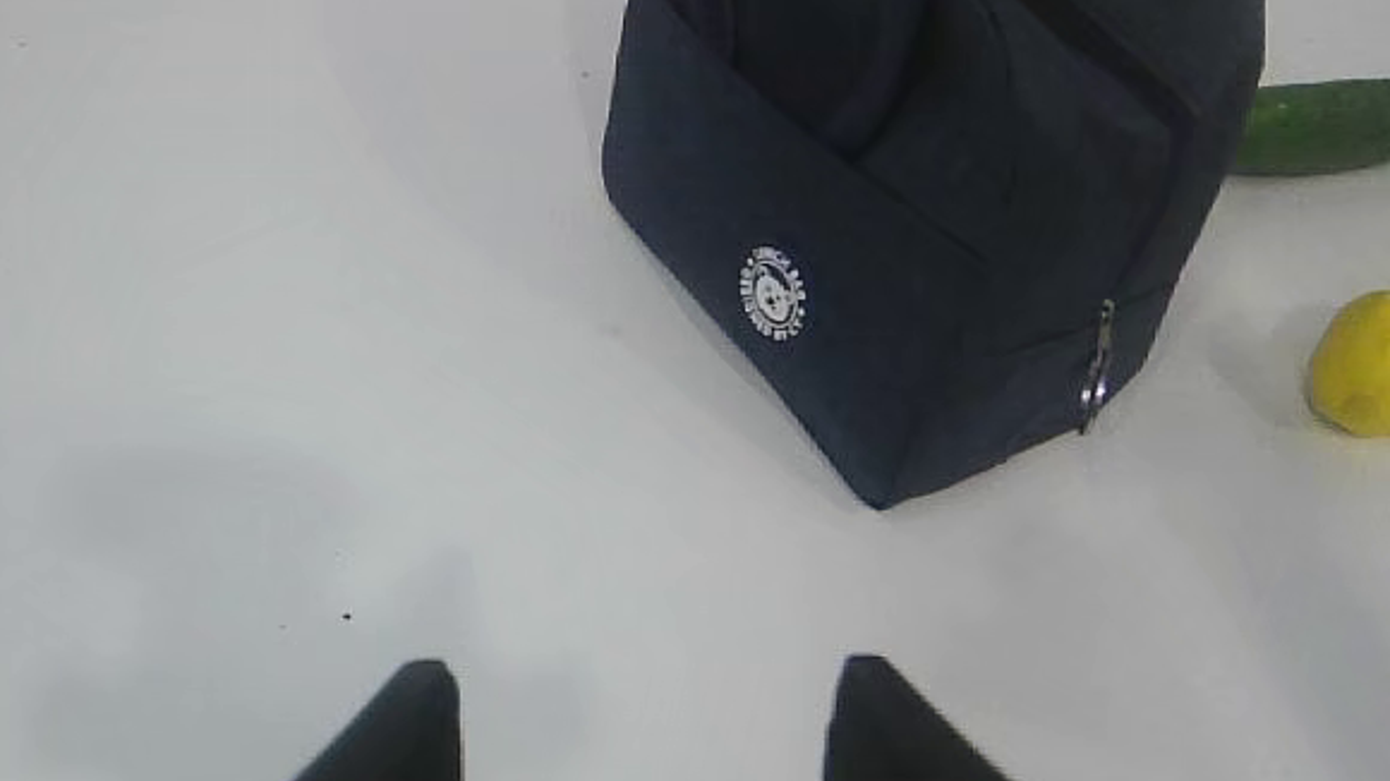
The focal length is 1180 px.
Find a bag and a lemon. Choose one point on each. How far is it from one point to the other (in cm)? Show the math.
Bag: pixel (935, 164), depth ~ 35.6 cm
Lemon: pixel (1350, 360), depth ~ 46.4 cm
Gap across the image ~ 19.7 cm
Depth gap = 46.4 - 35.6 = 10.8 cm
Straight-line distance = sqrt(gap across the image**2 + depth gap**2) = sqrt(19.7**2 + 10.8**2) = 22.5 cm
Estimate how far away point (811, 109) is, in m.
0.39
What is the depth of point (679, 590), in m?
0.41
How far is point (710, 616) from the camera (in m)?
0.41
